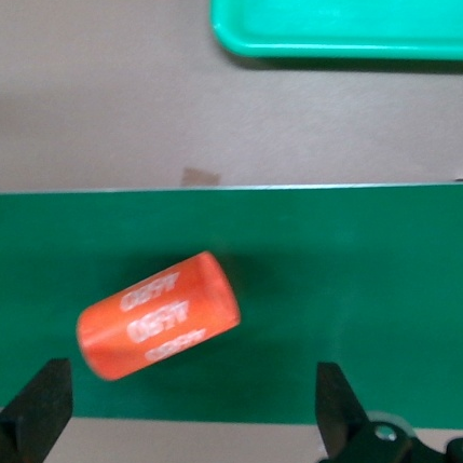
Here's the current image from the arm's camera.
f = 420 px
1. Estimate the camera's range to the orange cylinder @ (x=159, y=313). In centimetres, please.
19.5 centimetres
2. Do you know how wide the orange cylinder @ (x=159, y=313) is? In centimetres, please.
3.9 centimetres
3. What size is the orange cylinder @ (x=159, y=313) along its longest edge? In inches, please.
3.0 inches
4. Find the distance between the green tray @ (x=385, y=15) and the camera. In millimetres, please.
297 millimetres
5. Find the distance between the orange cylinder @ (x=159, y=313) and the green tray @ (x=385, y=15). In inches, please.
10.3 inches
